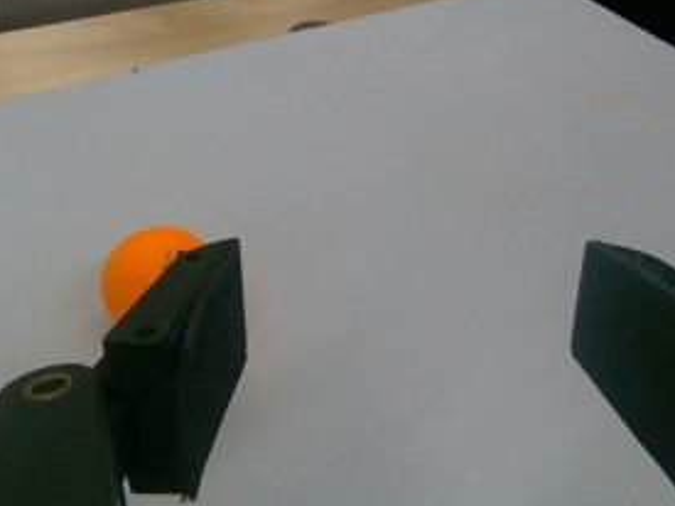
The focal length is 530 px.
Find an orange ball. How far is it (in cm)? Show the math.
Location: (143, 266)
Endpoints: (101, 296), (177, 229)
Size in pixels = √((177 − 101)² + (296 − 229)²) = 101 px
True size ≈ 3.2 cm
Depth = focal length × true size ÷ size in pixels = 530 × 3.2 ÷ 101 = 16.8 cm
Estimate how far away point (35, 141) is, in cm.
24.8
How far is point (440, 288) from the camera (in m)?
0.231
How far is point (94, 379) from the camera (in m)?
0.070
